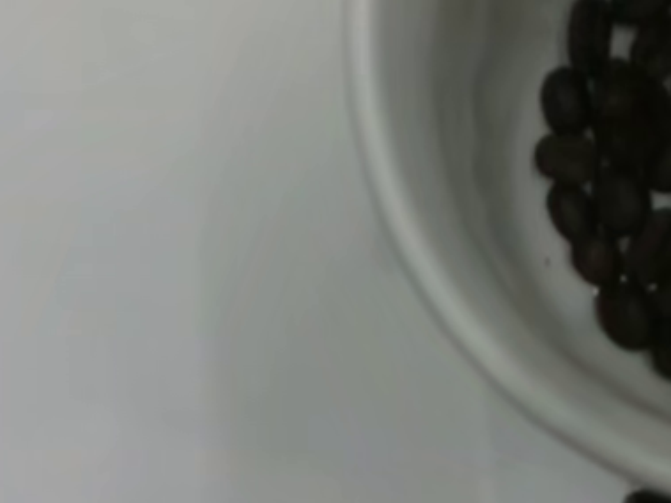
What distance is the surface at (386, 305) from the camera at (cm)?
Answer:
18 centimeters.
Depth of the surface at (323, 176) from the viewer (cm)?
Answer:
19 centimeters.
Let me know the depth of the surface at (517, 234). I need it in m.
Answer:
0.17 meters.
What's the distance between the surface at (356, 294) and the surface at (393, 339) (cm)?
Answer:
1 centimeter.
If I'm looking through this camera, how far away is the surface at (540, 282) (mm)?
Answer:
165 millimeters.
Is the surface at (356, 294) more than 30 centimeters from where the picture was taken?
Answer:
No.
